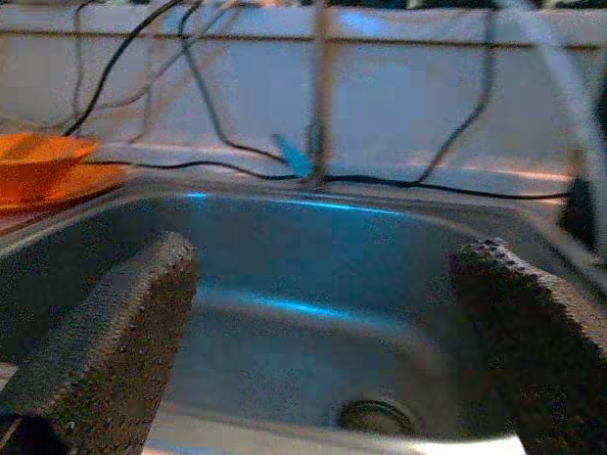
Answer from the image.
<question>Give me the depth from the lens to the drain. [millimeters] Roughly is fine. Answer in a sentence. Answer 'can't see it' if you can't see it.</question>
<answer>The drain has a depth from the camera of 427 millimetres.</answer>
